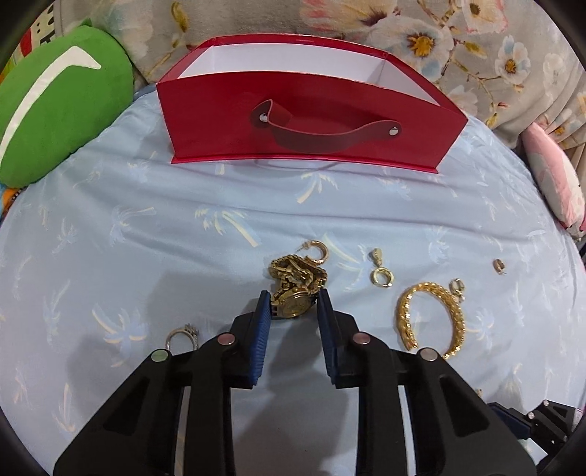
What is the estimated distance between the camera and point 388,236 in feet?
0.55

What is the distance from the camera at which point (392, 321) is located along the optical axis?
0.13 metres

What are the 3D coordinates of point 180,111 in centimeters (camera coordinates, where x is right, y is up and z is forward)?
(-10.0, 11.2, 15.9)

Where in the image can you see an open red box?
(311, 121)

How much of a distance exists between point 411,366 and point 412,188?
200 mm

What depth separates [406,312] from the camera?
0.423 ft

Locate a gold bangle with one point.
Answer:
[432,318]

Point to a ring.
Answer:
(181, 335)

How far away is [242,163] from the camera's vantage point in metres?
0.21

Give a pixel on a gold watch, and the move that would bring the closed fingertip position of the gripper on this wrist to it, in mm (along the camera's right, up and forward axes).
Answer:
[295, 304], offset (1, -1, -11)

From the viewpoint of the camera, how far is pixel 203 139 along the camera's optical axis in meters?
0.19

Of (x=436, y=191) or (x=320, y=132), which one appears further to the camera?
(x=436, y=191)

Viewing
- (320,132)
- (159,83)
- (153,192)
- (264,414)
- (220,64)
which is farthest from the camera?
(220,64)

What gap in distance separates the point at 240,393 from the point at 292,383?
0.091 ft

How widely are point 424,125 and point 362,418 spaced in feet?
0.82

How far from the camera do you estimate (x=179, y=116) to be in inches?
6.45

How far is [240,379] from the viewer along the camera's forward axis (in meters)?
0.07

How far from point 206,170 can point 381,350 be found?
19.9 cm

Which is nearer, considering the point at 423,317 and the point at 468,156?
the point at 423,317

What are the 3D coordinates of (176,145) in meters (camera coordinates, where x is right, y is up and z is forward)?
(-0.117, 0.092, 0.192)

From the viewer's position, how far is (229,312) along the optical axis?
122mm
